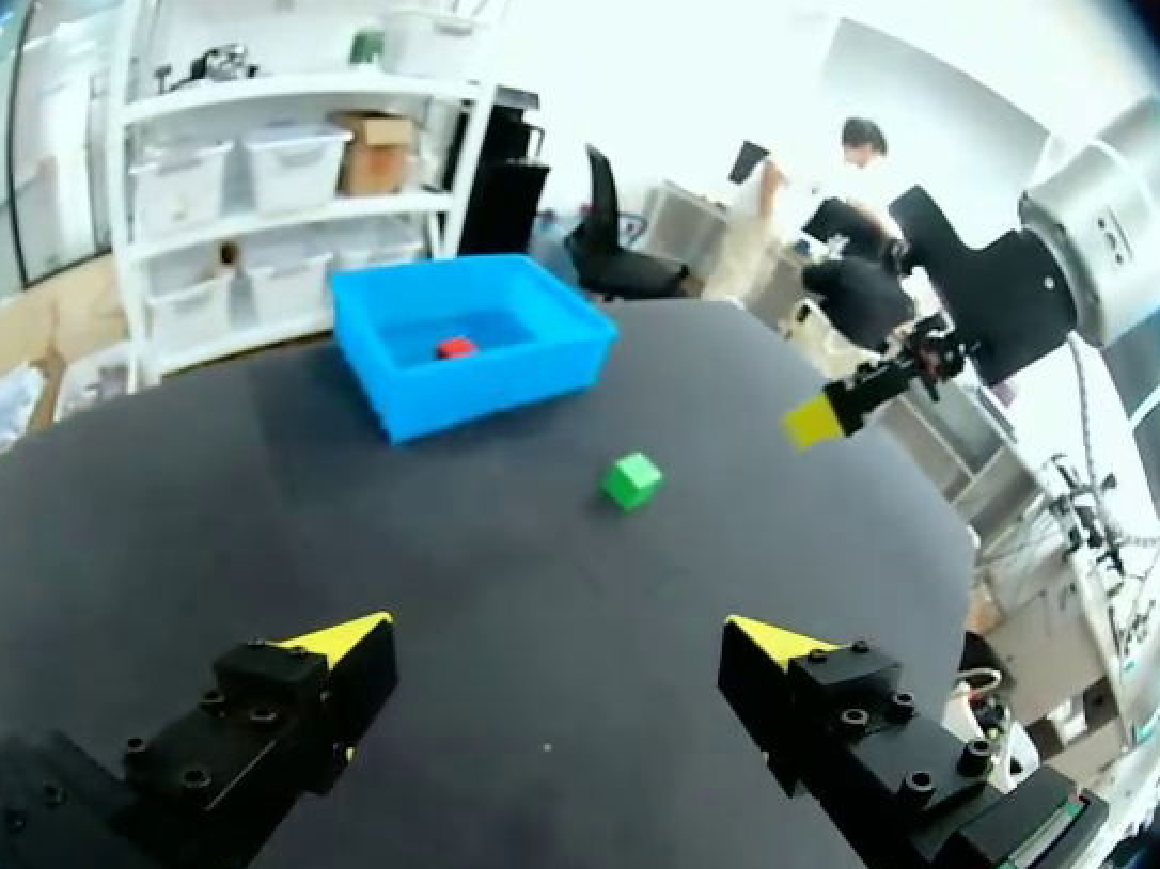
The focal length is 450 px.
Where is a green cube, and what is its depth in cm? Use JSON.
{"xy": [633, 479], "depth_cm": 34.6}
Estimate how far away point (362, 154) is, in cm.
101.2
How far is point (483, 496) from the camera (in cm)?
32.7
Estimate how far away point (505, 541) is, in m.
0.31
